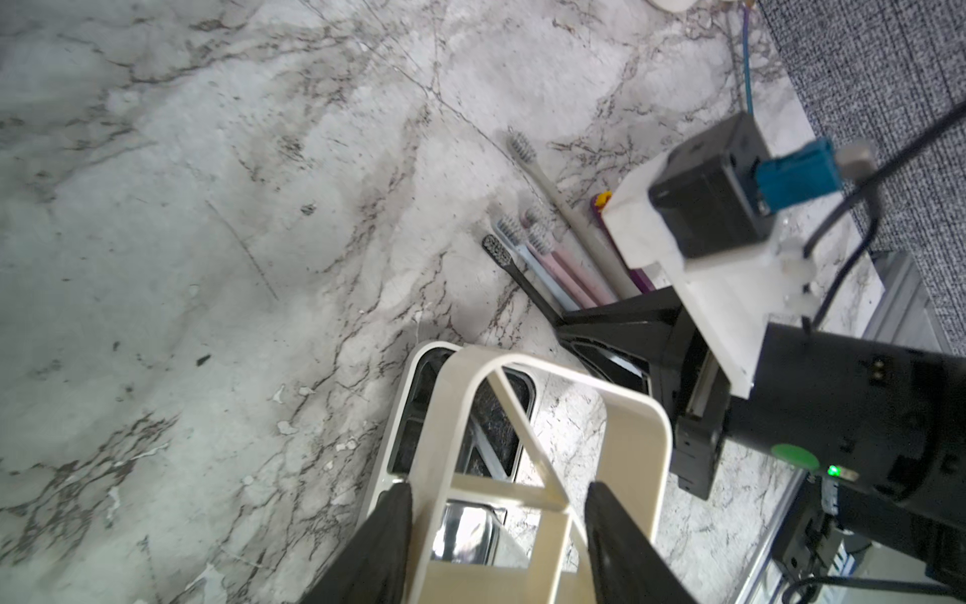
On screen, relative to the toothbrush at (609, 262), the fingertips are lower.
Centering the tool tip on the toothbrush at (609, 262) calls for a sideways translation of 8.3 centimetres right.
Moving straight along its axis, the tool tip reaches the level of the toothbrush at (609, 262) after 16.8 centimetres.
